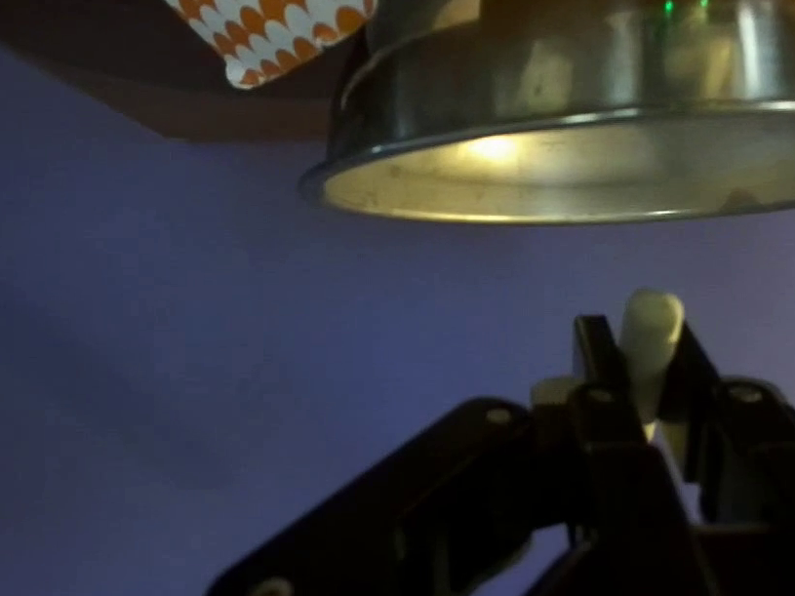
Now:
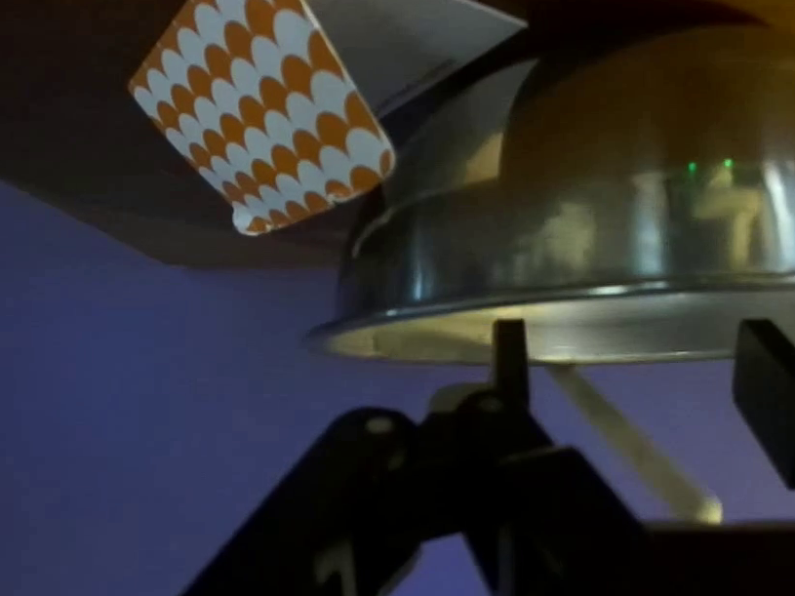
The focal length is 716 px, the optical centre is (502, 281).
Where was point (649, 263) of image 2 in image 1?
[622, 94]
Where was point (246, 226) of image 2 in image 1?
[239, 80]
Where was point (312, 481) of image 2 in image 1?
on the gripper
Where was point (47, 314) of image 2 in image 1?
[52, 187]
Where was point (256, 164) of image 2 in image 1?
[244, 11]
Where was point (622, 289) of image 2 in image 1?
[595, 116]
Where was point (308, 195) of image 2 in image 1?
[297, 41]
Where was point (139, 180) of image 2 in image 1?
[132, 42]
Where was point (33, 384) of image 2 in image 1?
[46, 255]
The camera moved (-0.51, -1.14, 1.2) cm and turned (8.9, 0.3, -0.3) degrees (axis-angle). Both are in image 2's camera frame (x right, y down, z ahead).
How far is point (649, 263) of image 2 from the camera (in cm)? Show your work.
Same point in image 1: (622, 94)
Lens distortion: small
With the camera's turn undone = (622, 94) rotated by (-8.9, -0.3, 0.3) degrees = (616, 210)
Parallax in y = 210 - 263 = -53 px
Pixels from centre = 210 - 281 = -71 px
Depth = (focal length * move down - pixels from centre * move ahead) / parallax = (716 * (-1.14) - (-71) * 1.2) / (-53) = (-816.24 - (-85.2)) / (-53) = -731.04 / (-53) = 13.8 cm
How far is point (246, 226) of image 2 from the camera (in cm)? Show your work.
Same point in image 1: (239, 80)
Lens distortion: small
With the camera's turn undone = (239, 80) rotated by (-8.9, -0.3, 0.3) degrees = (244, 194)
Parallax in y = 194 - 226 = -32 px
Pixels from centre = 194 - 281 = -87 px
Depth = (focal length * move down - pixels from centre * move ahead) / parallax = (716 * (-1.14) - (-87) * 1.2) / (-32) = (-816.24 - (-104.4)) / (-32) = -711.84 / (-32) = 22.2 cm
